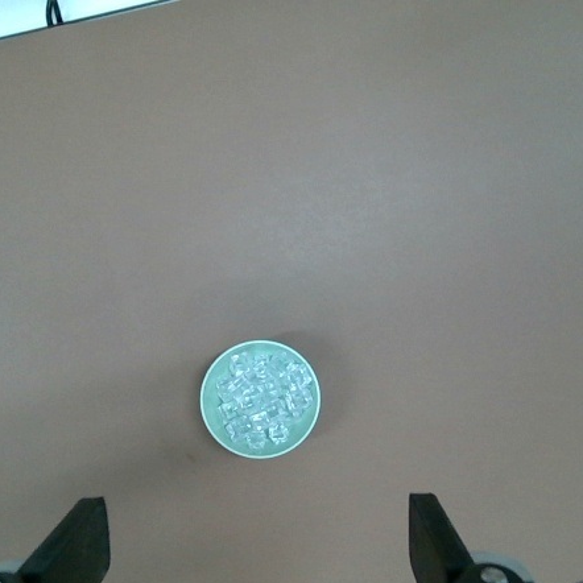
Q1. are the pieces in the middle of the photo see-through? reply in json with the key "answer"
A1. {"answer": "yes"}

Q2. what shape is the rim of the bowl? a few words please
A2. round, like a circle

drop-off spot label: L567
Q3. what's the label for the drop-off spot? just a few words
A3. L567

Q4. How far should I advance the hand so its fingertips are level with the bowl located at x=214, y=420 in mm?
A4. approximately 413 mm

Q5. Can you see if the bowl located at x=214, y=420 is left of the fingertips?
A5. yes

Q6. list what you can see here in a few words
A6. bowl, clear cubes, two dark gripper fingers, brownish-grey surface, dark cable

